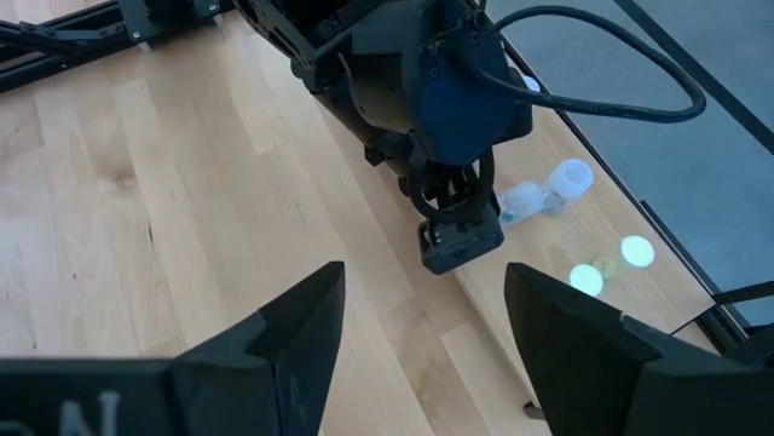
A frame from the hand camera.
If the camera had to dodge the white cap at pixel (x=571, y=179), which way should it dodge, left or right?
left

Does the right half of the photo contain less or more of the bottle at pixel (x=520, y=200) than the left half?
more

